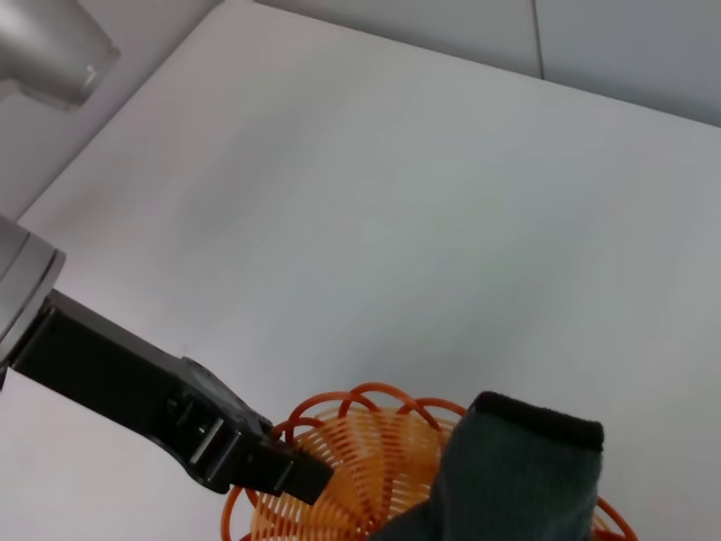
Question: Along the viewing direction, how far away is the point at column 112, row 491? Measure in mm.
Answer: It's 411 millimetres away.

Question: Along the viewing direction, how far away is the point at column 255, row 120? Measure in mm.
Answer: It's 501 millimetres away.

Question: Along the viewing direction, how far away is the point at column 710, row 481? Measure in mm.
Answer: It's 341 millimetres away.

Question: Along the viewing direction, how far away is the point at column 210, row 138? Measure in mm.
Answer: It's 504 millimetres away.

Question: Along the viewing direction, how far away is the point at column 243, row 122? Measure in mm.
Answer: It's 502 millimetres away.

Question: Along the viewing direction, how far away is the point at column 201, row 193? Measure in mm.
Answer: It's 486 millimetres away.

